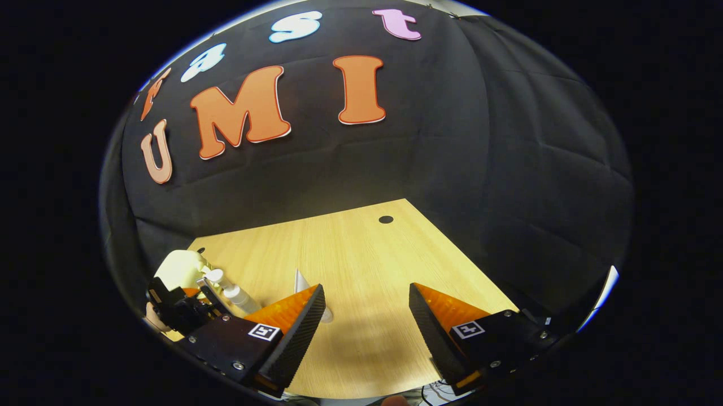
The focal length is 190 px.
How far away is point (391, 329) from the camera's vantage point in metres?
0.276

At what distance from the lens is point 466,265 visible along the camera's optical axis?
0.392 meters

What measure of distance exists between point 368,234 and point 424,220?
0.686 feet

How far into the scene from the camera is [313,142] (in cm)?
53.3

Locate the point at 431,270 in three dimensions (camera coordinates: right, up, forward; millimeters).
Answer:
(174, -176, 407)

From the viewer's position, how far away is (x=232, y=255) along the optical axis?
522 mm

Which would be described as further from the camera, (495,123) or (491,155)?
(491,155)

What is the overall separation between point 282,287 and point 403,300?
308mm

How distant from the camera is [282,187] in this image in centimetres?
60.0

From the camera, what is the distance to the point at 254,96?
14.71 inches

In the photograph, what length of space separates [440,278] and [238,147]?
73.0 cm

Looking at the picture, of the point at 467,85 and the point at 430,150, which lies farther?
the point at 430,150

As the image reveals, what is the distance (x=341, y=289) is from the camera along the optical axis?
0.392 meters

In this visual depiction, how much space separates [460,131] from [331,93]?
465 millimetres

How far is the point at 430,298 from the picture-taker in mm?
113

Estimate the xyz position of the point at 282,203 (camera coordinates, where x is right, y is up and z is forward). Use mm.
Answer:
(-304, 19, 640)

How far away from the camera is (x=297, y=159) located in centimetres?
55.5

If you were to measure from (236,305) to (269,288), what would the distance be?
158 millimetres

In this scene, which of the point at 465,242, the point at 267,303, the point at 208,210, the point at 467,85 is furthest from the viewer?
the point at 465,242

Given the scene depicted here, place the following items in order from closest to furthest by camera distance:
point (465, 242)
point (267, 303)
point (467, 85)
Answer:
point (267, 303)
point (467, 85)
point (465, 242)

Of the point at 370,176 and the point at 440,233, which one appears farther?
the point at 370,176

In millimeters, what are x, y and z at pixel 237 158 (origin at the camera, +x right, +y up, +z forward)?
(-419, 191, 481)

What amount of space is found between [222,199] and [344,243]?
51.5 cm
